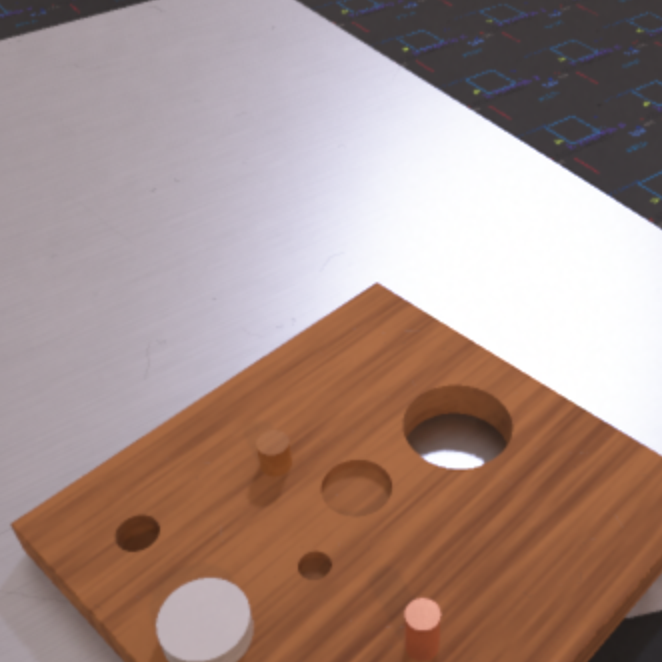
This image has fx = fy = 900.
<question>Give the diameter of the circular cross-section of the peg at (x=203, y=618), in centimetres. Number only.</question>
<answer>2.8</answer>
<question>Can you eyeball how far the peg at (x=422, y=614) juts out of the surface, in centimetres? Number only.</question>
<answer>1.9</answer>
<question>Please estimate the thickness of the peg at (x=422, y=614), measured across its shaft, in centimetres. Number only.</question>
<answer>1.1</answer>
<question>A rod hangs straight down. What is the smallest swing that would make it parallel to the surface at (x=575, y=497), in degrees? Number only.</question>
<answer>90</answer>
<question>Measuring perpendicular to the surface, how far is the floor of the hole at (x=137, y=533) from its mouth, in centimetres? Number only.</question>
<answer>1.0</answer>
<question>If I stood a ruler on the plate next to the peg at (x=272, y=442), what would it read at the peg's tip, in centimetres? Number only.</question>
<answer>1.2</answer>
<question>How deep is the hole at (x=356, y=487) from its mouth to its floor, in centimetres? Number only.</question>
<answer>0.4</answer>
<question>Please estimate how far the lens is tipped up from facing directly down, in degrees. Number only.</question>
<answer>48</answer>
